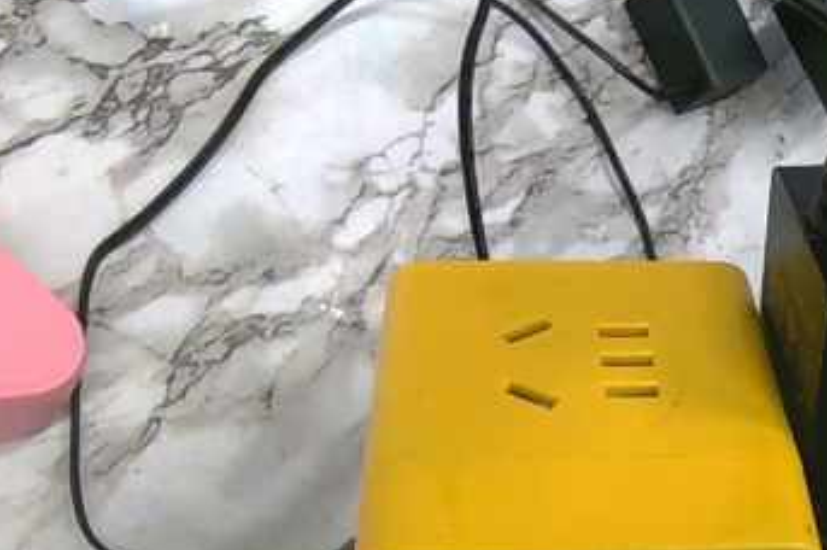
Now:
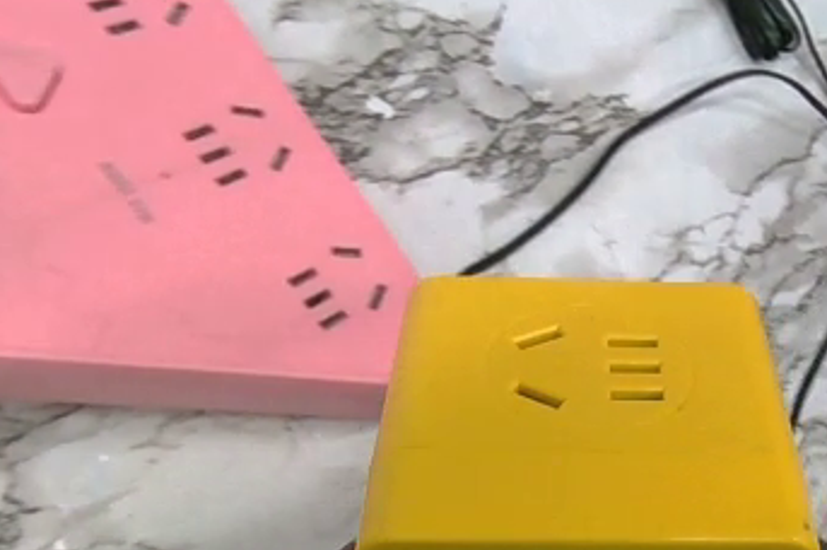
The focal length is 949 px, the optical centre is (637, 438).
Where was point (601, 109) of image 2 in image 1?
[237, 37]
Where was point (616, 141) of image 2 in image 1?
[259, 70]
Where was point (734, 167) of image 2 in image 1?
[410, 81]
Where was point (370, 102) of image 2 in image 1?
out of view
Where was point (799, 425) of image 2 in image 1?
hidden
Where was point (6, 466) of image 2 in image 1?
out of view
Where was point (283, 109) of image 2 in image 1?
out of view
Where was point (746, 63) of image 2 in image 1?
out of view
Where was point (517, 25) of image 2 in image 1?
out of view
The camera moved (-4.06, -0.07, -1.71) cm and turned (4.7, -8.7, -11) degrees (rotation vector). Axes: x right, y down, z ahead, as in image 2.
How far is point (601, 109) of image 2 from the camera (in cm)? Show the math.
Same point in image 1: (237, 37)
Lens distortion: small
Corrected for the turn = (237, 37) rotated by (-4.7, 8.7, 11) degrees = (476, 91)
Parallax in x = 476 − 601 = -125 px
Pixels from centre = 476 − 637 = -161 px
Depth = (focal length × move right − pixels from centre × move ahead) / parallax = (949 × (-4.06) − (-161) × (-1.71)) / (-125) = (-3852.94 − 275.31) / (-125) = -4128.25 / (-125) = 33.0 cm
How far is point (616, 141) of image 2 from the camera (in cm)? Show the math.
Same point in image 1: (259, 70)
Lens distortion: small
Corrected for the turn = (259, 70) rotated by (-4.7, 8.7, 11) degrees = (488, 123)
Parallax in x = 488 − 616 = -128 px
Pixels from centre = 488 − 637 = -149 px
Depth = (focal length × move right − pixels from centre × move ahead) / parallax = (949 × (-4.06) − (-149) × (-1.71)) / (-128) = (-3852.94 − 254.79) / (-128) = -4107.73 / (-128) = 32.1 cm
